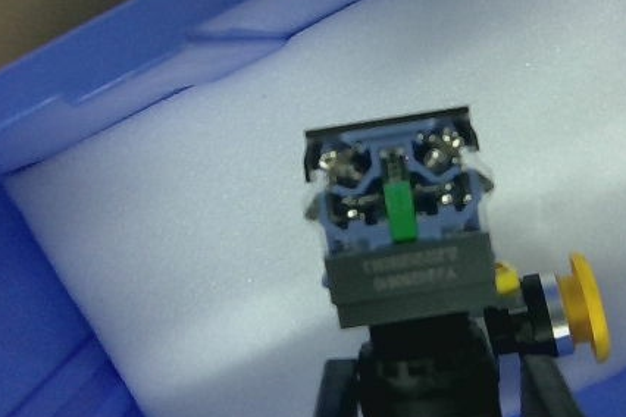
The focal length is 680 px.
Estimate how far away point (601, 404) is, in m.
0.257
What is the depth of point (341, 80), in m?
0.254
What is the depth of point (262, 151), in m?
0.259
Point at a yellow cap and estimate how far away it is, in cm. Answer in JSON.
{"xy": [579, 291], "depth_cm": 22.3}
